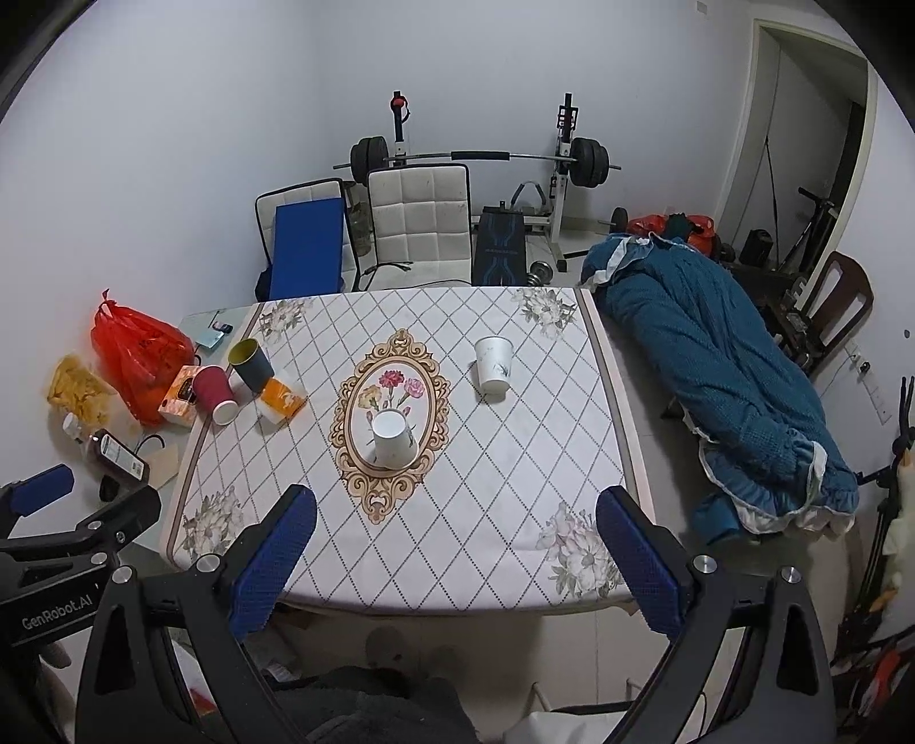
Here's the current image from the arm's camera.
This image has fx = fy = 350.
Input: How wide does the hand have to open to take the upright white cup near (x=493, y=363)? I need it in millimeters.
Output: 65
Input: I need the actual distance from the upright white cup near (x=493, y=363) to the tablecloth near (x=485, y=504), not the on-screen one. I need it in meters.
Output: 0.258
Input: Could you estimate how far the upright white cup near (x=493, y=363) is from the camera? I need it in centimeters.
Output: 64.0
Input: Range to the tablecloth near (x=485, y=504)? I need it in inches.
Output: 20.1
